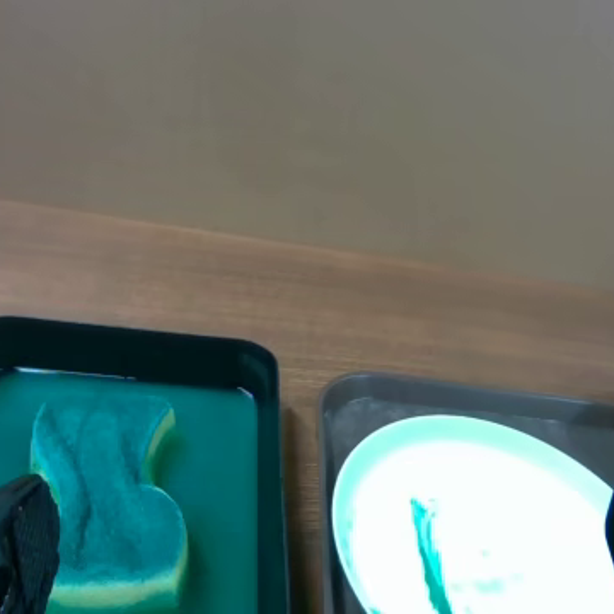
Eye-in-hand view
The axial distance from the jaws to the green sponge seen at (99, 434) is 15.2 cm.
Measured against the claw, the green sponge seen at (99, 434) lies left.
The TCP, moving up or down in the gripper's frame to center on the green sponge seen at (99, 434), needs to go 10.8 cm down.
